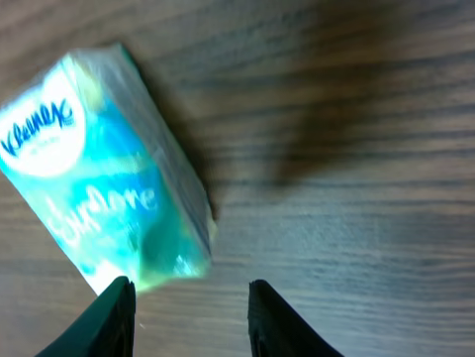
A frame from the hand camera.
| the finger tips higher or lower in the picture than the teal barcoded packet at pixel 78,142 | lower |
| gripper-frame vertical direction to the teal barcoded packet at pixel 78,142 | up |
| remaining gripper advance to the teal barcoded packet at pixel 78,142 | 1.2 cm |
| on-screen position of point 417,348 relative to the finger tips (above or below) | below |
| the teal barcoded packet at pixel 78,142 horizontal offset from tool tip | 3.3 cm to the left |
